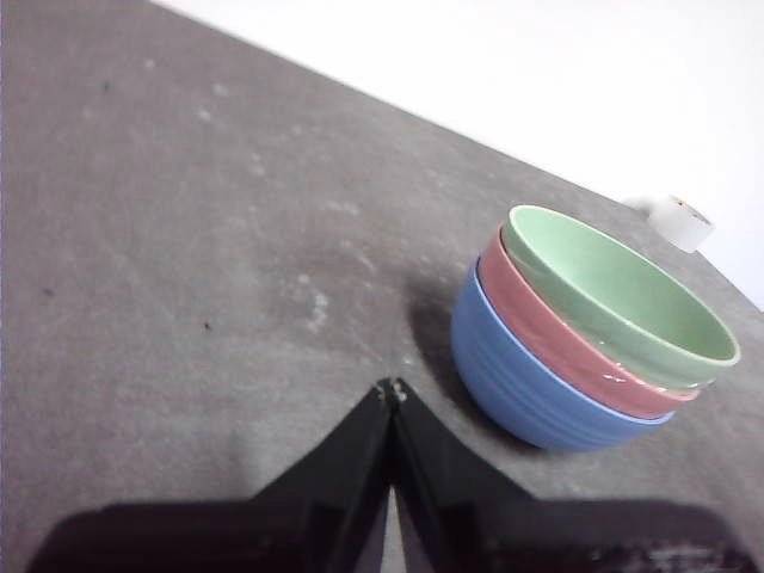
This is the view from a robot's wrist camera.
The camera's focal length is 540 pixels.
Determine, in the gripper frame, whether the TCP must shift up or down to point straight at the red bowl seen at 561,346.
Down.
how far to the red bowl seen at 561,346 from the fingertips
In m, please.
0.16 m.
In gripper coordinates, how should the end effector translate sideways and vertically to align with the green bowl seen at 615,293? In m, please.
Right by 0.16 m, down by 0.07 m.
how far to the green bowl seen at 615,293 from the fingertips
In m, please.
0.30 m.
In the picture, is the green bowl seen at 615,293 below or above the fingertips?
Above.
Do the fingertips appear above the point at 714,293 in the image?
No.
